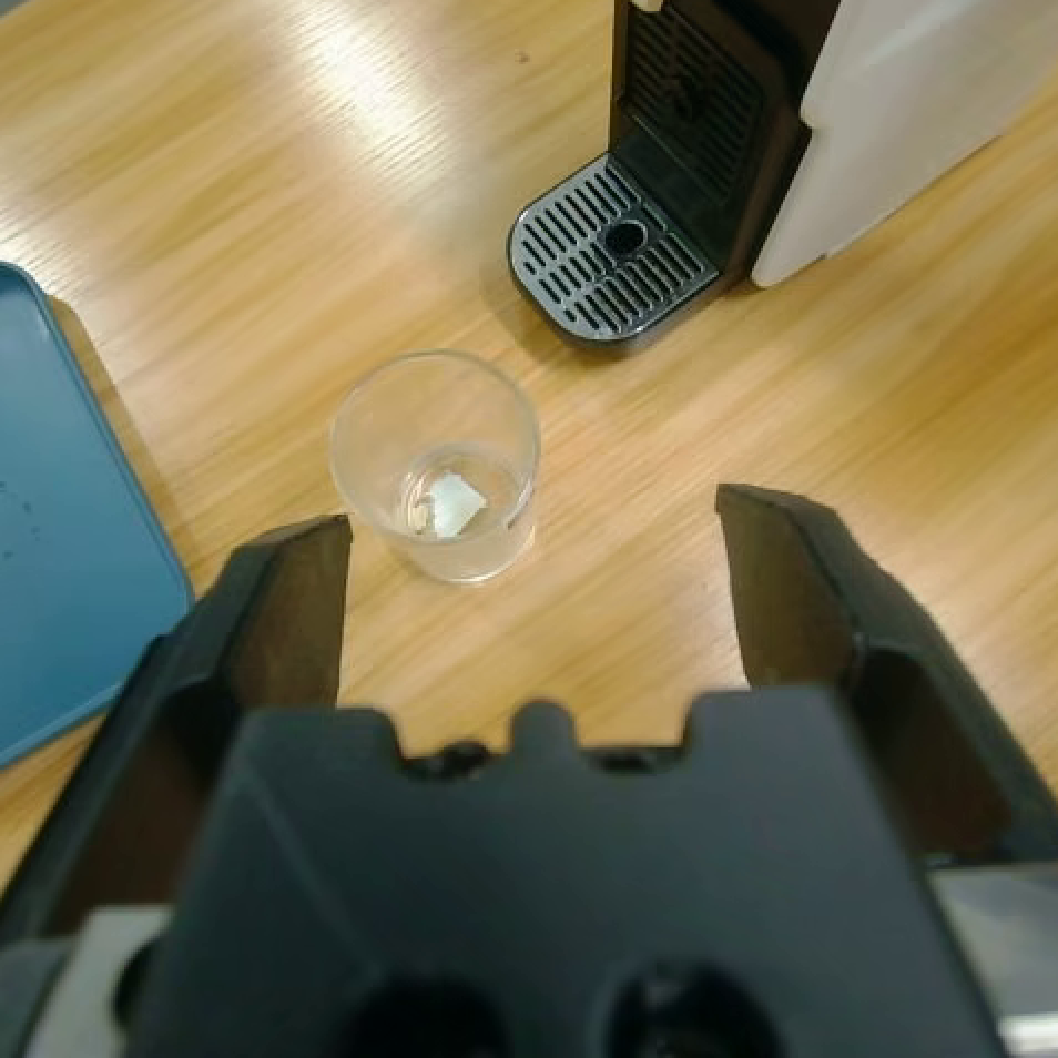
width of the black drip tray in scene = 71 mm
